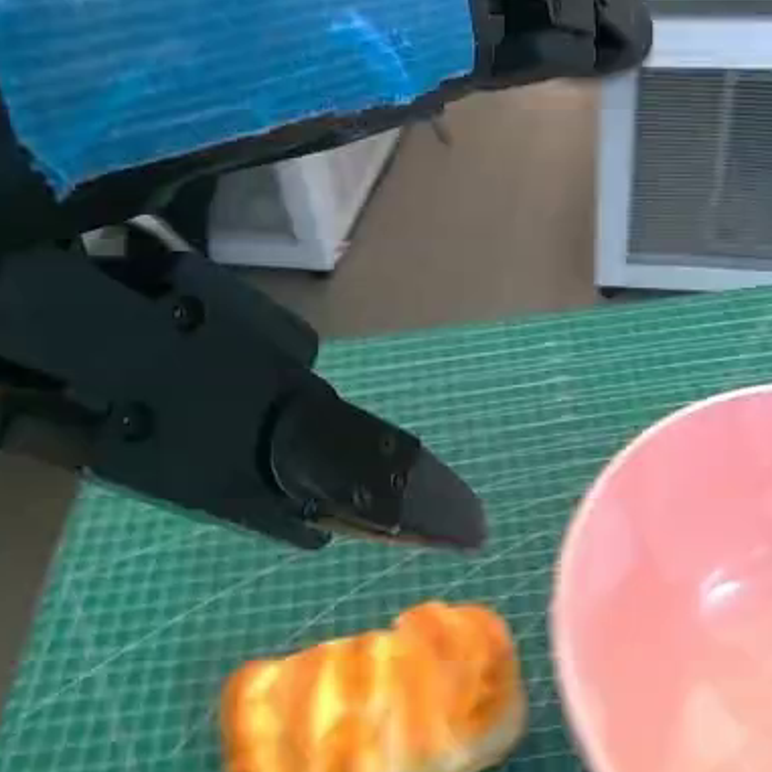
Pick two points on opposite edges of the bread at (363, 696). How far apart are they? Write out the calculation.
Physical span ~ 11.8 cm
Opposite edges: (221, 696), (525, 696)
Apparent span = 525 - 221 = 304 px
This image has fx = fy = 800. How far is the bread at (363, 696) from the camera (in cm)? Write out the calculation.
Depth = focal length * physical span / apparent span = 800 * 11.8 / 304 = 31.1 cm
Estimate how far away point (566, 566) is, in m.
0.270
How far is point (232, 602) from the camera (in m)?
0.367
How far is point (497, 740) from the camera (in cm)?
29.8
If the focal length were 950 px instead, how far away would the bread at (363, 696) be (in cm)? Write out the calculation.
Depth = focal length * physical span / apparent span = 950 * 11.8 / 304 = 36.9 cm
